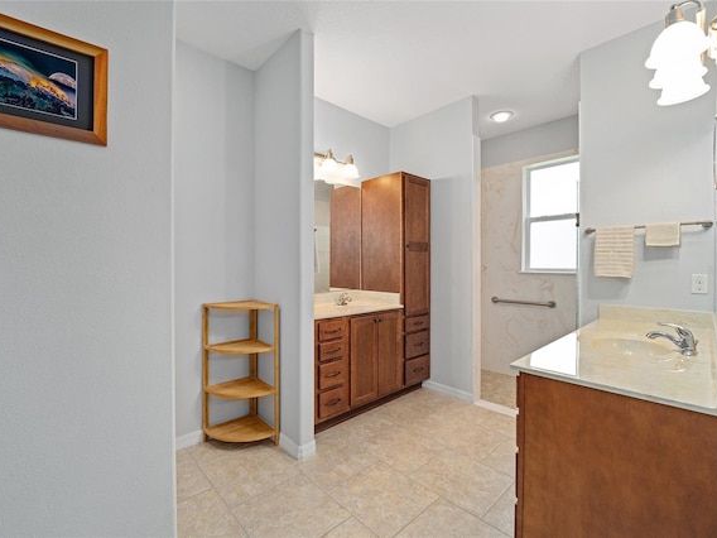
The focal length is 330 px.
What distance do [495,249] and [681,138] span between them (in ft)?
6.95

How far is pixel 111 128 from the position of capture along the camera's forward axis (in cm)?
105

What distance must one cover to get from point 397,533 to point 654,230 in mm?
2232

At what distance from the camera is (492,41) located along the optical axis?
235cm

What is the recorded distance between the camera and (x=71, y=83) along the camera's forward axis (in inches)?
38.7

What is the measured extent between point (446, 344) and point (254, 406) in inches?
73.4

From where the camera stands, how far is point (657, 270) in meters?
2.11

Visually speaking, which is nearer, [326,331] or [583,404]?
[583,404]

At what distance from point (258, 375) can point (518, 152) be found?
3649 millimetres

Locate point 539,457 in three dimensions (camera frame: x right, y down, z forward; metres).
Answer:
(0.65, 0.68, 1.22)

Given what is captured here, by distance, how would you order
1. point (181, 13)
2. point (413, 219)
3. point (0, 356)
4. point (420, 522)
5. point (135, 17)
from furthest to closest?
point (413, 219) > point (181, 13) > point (420, 522) > point (135, 17) > point (0, 356)

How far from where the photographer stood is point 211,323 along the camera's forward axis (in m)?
2.43

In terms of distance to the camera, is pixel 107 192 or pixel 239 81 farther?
pixel 239 81

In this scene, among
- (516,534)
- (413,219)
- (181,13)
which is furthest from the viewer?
(413,219)

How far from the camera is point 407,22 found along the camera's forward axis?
2144mm

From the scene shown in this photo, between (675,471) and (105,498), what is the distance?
1711 mm

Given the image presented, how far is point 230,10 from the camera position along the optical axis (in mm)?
1994

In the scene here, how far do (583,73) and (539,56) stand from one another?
0.34m

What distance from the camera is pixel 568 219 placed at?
3.57m

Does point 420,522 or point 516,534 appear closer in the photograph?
point 516,534

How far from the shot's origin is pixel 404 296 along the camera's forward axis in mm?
3140

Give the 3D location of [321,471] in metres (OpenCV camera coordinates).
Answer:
(-0.23, 1.23, 2.02)

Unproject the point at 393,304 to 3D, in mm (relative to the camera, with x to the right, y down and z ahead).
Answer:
(319, 337, 3127)
